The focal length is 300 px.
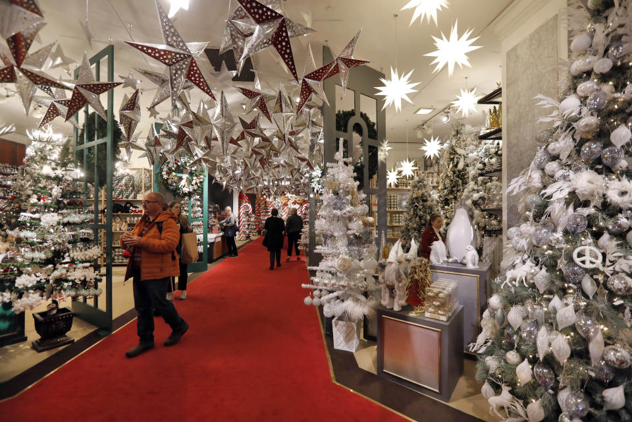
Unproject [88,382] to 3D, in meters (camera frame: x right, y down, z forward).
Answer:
(-2.01, 1.51, 2.62)

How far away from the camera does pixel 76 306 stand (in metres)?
4.25

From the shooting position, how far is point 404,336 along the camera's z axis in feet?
8.68

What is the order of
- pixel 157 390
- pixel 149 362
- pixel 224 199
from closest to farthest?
pixel 157 390 → pixel 149 362 → pixel 224 199

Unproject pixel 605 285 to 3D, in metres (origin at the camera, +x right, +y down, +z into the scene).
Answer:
(1.55, 0.40, 1.59)

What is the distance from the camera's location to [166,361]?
300cm

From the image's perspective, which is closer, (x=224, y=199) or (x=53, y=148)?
(x=53, y=148)

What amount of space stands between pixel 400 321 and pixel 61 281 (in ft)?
12.5

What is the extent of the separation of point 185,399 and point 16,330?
2628 millimetres

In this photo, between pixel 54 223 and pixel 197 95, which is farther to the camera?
pixel 197 95

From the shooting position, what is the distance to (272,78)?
5.42 metres

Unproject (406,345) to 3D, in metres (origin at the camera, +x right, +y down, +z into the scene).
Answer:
(0.80, 1.19, 2.63)

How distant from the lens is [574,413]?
1.55 meters

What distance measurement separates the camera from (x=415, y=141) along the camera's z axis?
9977 millimetres

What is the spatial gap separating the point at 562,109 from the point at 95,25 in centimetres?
513

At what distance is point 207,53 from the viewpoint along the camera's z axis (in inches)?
168

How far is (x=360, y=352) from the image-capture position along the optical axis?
3.29 meters

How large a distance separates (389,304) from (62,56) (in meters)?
3.67

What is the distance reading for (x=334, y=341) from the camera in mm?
3396

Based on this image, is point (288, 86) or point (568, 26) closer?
point (568, 26)

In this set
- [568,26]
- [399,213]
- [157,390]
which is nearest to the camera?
[568,26]

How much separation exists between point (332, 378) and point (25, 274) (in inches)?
134

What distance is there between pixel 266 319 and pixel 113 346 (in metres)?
1.80
